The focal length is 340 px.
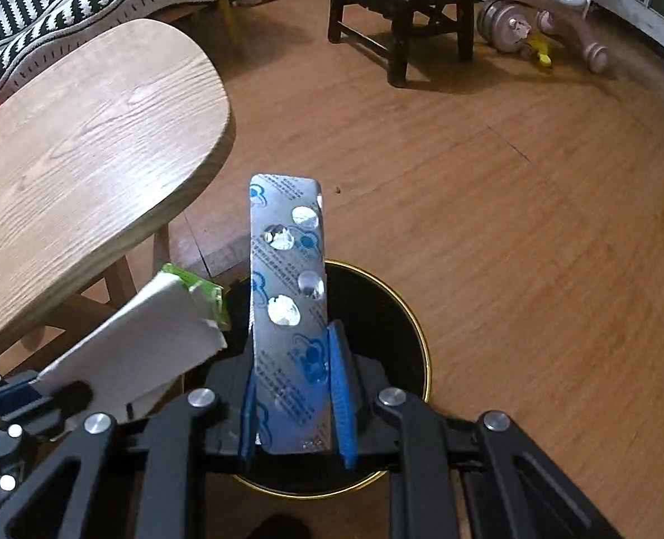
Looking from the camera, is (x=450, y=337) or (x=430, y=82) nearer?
(x=450, y=337)

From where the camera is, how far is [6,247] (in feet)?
0.573

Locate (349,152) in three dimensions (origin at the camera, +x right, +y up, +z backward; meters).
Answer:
(0.046, 0.279, -0.784)

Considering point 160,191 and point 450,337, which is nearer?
point 160,191

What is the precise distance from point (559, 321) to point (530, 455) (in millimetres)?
651

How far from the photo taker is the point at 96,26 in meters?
0.648

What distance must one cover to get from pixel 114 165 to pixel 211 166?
7.9 centimetres

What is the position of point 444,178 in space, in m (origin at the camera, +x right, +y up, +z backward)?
(0.258, 0.202, -0.729)

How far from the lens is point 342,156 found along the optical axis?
0.777 m

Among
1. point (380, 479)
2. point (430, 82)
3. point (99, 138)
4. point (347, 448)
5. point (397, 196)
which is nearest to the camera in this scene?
point (347, 448)

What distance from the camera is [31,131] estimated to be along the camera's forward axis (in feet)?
0.831

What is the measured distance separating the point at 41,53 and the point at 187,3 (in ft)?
1.661

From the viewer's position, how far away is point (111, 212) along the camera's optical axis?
178 millimetres

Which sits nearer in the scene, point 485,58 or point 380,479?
point 380,479

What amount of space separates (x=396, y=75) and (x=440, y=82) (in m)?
0.148

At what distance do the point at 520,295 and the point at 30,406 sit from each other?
27.70 inches

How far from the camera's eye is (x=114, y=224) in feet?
0.568

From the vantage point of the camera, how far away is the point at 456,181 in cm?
72.4

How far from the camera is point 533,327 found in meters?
0.563

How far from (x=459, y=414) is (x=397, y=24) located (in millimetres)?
943

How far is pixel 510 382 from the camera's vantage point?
0.524 meters

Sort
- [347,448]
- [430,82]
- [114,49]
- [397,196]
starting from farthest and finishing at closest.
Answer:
[430,82] → [397,196] → [114,49] → [347,448]

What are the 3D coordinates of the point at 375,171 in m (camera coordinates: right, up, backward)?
(0.100, 0.221, -0.750)
